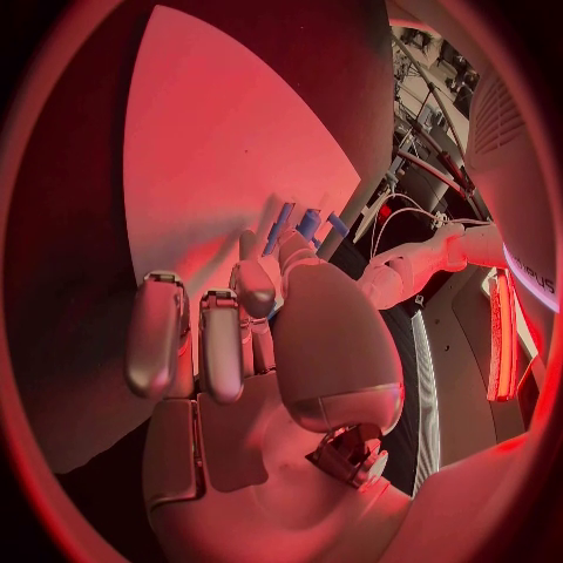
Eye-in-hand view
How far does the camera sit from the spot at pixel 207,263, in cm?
12.3 centimetres
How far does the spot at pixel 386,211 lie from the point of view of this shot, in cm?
147.3 centimetres
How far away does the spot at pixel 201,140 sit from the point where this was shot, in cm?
6.0 centimetres
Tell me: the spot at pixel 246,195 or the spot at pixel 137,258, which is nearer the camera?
the spot at pixel 137,258
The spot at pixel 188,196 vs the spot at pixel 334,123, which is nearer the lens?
the spot at pixel 188,196
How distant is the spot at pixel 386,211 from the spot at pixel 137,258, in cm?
202.2 centimetres
